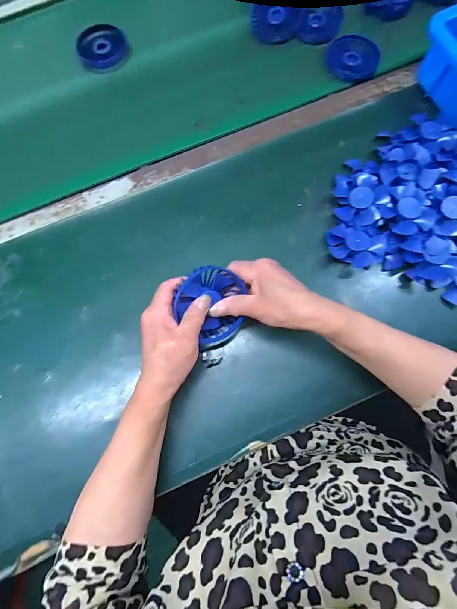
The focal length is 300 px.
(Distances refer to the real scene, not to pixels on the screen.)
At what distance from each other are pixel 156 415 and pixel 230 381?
0.118 m

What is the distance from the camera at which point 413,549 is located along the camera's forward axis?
0.648 feet

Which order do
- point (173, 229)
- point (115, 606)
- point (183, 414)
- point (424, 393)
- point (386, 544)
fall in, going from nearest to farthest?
1. point (386, 544)
2. point (115, 606)
3. point (424, 393)
4. point (183, 414)
5. point (173, 229)

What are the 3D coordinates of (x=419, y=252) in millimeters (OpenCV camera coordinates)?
(250, -68, 389)

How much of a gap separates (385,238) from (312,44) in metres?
0.368

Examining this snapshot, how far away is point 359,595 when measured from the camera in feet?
0.623

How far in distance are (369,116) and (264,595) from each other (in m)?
0.599

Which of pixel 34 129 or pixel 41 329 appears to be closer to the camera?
pixel 41 329

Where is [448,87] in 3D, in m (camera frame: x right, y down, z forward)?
(0.316, -0.313, 0.429)

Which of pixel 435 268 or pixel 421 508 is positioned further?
pixel 435 268

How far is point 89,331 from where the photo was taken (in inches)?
16.38

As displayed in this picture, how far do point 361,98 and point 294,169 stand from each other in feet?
0.561

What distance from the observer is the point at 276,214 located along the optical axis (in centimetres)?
44.4

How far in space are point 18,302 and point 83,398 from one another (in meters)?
0.164

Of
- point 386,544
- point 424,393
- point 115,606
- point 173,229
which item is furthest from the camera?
point 173,229

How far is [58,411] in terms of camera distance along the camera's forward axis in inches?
15.48

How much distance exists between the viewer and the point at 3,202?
0.500m

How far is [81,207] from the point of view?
45.0 cm

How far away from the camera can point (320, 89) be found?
19.01 inches

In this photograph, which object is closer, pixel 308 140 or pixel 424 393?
pixel 424 393

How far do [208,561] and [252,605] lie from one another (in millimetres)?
57

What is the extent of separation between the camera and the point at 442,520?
8.01 inches

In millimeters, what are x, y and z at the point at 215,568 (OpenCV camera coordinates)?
(-10, 210, 236)
